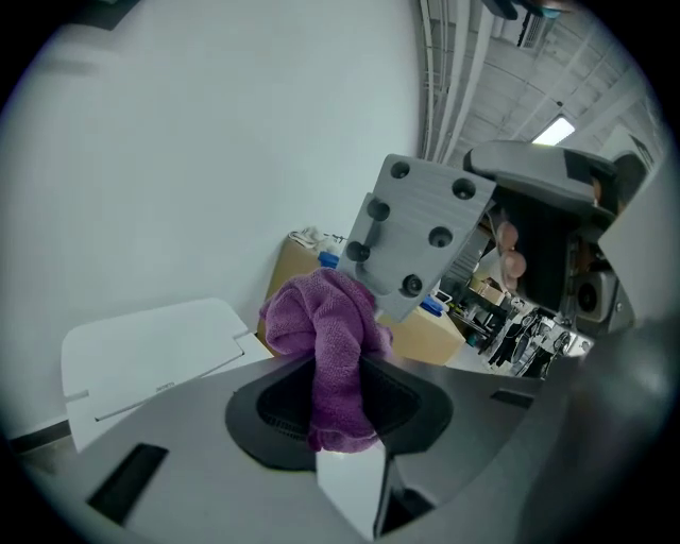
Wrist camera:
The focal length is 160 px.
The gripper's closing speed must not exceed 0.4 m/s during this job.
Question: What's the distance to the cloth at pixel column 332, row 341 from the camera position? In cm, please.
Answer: around 8.8 centimetres

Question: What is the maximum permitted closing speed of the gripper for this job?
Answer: 0.4 m/s

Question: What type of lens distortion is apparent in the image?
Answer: Wide-angle fisheye distortion

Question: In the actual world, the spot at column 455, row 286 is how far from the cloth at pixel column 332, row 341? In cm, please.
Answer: around 347.5 centimetres

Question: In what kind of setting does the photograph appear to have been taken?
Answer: It appears to have been taken indoors, in a workshop or laboratory-like space with white walls and exposed ceiling pipes.

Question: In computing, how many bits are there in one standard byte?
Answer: Eight bits

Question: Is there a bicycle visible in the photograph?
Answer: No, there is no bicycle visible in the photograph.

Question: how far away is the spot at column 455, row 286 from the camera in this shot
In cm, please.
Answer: around 270.6 centimetres

